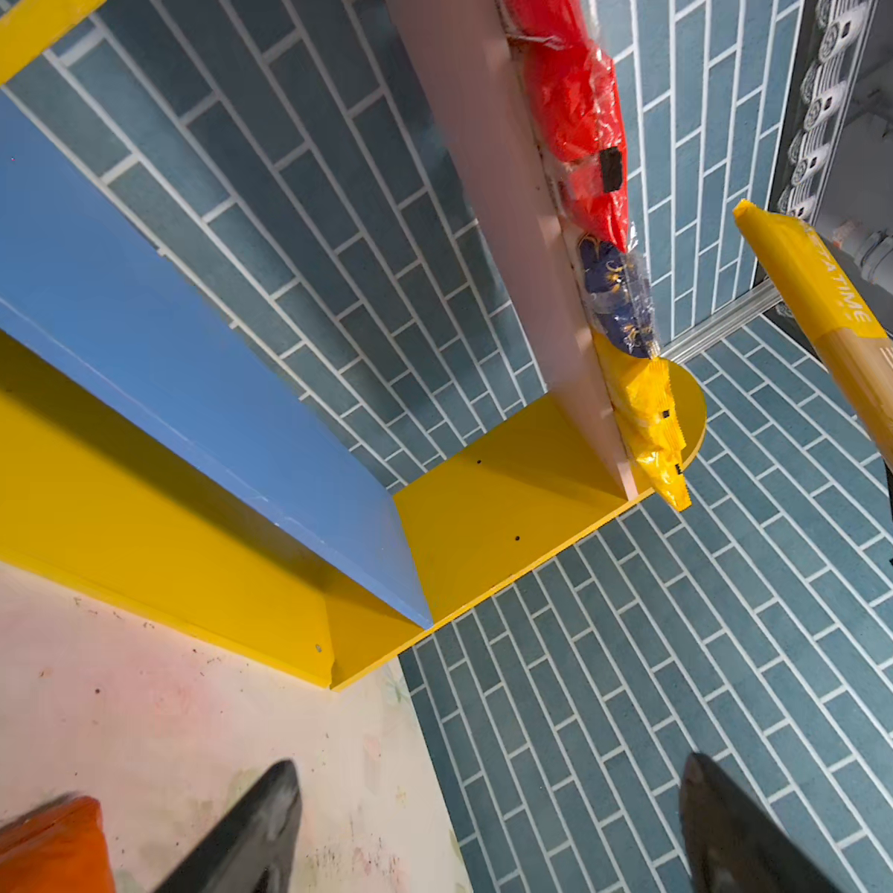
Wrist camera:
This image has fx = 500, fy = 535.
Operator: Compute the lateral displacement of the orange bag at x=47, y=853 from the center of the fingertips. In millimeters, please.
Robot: left by 210
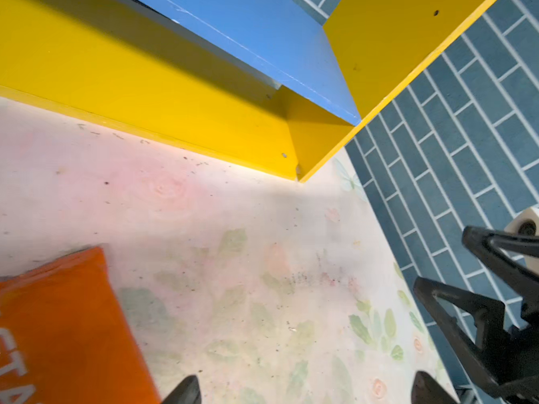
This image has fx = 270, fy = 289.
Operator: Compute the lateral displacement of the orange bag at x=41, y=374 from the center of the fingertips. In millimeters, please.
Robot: left by 148
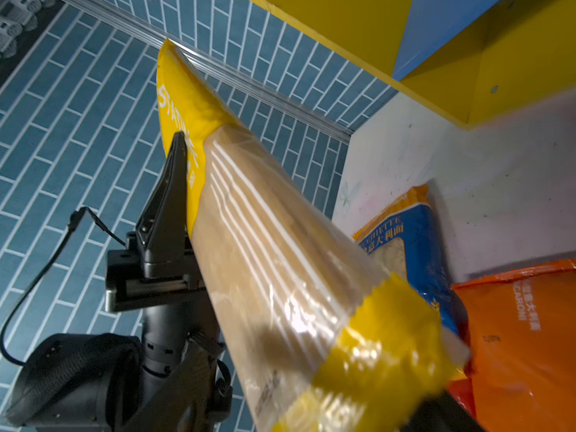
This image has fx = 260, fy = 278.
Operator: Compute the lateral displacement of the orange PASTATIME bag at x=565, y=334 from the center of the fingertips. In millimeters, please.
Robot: right by 188
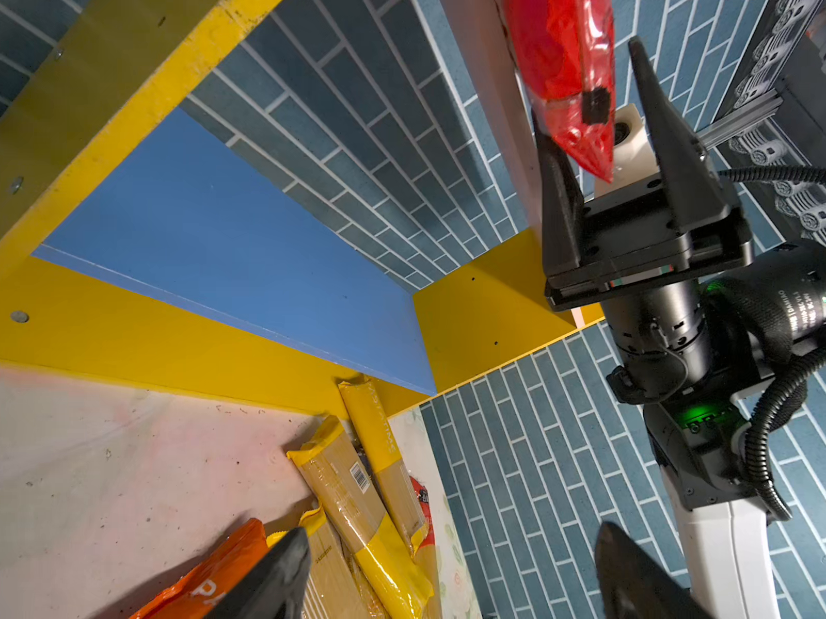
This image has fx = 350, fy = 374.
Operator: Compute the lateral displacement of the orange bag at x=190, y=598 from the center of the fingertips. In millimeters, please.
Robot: left by 212
